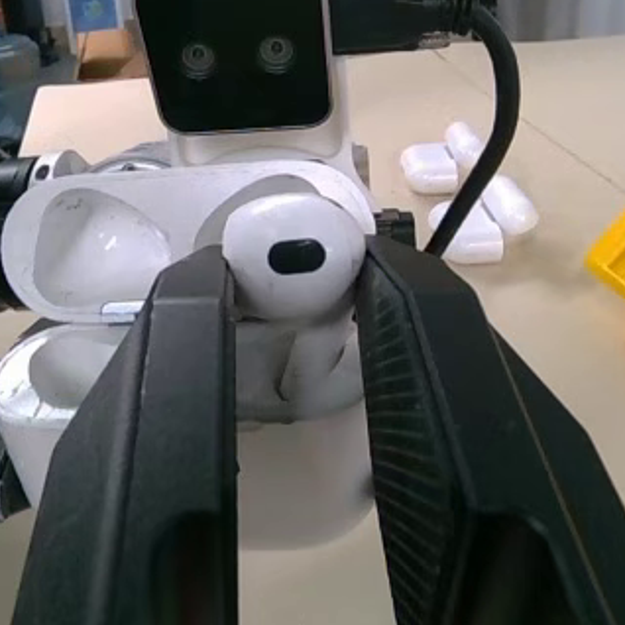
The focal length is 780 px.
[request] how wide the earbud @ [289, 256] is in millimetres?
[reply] approximately 18 millimeters
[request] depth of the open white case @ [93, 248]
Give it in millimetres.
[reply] approximately 147 millimeters
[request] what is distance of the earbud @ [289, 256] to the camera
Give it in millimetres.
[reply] approximately 96 millimeters
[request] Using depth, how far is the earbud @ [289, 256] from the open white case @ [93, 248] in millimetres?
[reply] approximately 62 millimeters
